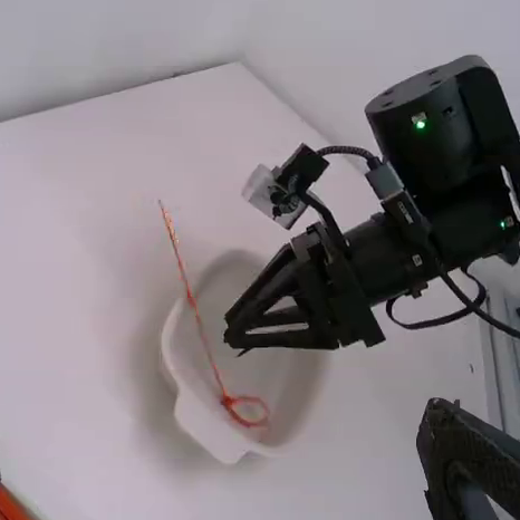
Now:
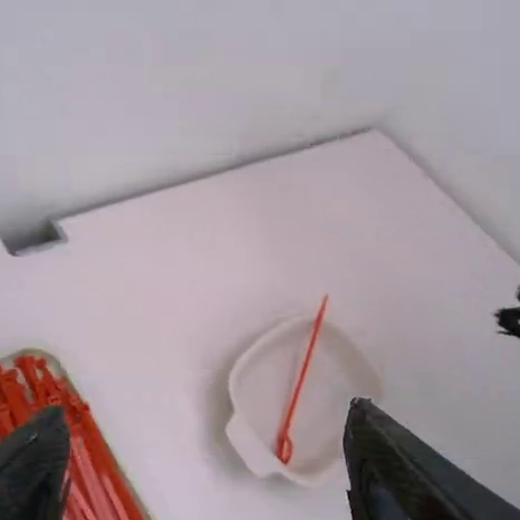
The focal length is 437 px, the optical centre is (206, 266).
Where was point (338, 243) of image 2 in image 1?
[229, 176]
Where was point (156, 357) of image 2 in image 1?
[51, 340]
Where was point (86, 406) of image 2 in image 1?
out of view
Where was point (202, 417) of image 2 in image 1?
[132, 406]
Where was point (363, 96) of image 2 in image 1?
[223, 16]
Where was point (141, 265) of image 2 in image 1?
out of view
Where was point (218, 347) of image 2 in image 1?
[129, 311]
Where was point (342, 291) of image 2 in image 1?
[246, 227]
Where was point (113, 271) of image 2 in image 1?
out of view
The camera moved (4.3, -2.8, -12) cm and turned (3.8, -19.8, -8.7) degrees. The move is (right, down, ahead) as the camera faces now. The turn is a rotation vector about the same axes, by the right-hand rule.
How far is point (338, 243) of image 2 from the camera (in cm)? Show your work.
Same point in image 1: (229, 176)
Lens distortion: small
With the camera's turn undone = (229, 176) rotated by (-3.8, 19.8, 8.7) degrees = (401, 216)
Shift in x = 401 − 338 = 63 px
Pixels from centre = 401 − 206 = 195 px
Depth = (focal length × move right − pixels from centre × move ahead) / shift = (437 × 4.3 − 195 × (-12)) / 63 = (1879.1 − (-2340)) / 63 = 4219.1 / 63 = 67.0 cm
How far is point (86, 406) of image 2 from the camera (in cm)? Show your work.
Same point in image 1: out of view, so can't triangulate
Depth by eye ≈ 38.5 cm
